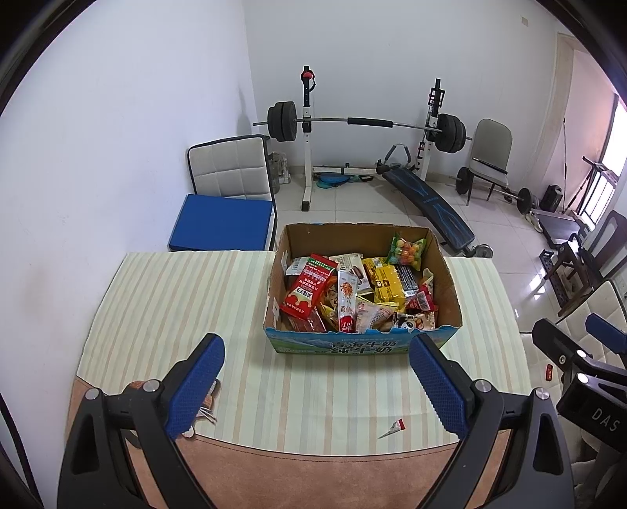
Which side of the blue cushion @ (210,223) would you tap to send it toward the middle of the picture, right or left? left
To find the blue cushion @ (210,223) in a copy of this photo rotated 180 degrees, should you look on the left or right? right
